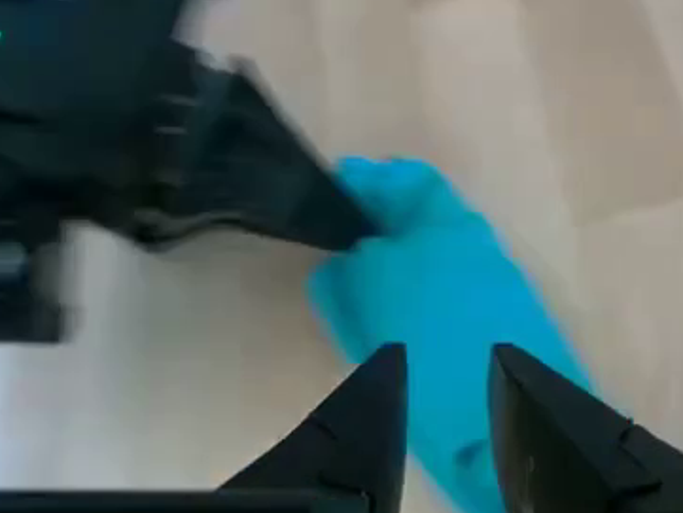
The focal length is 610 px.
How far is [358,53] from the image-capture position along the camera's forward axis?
0.990 feet

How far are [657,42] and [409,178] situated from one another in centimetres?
11.1

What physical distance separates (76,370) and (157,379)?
5.2 cm

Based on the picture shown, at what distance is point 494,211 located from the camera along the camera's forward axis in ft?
0.766

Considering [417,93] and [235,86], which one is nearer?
[235,86]

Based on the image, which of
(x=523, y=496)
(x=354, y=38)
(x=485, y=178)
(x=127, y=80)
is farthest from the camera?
(x=354, y=38)

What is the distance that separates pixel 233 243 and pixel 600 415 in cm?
23.3

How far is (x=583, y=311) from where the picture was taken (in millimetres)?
202

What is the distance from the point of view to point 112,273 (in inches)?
12.53

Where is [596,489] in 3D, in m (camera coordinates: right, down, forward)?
(0.025, 0.023, 0.058)

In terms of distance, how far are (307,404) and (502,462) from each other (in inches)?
6.02

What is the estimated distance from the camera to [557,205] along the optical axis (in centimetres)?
22.2

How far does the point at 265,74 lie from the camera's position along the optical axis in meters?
0.327

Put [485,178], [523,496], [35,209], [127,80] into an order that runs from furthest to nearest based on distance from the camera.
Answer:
[485,178]
[35,209]
[127,80]
[523,496]

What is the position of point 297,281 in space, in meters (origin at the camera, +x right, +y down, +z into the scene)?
(-0.018, 0.011, 0.264)

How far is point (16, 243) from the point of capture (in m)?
0.184

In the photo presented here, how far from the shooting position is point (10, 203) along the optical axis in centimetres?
18.2

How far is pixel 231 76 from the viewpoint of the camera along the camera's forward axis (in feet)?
0.657

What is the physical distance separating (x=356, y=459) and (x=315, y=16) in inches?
11.96

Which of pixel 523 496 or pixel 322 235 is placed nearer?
pixel 523 496

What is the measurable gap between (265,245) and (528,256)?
119 millimetres

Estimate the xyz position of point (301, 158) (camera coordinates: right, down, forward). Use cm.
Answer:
(-1.3, -3.4, 21.7)

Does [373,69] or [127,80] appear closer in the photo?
[127,80]
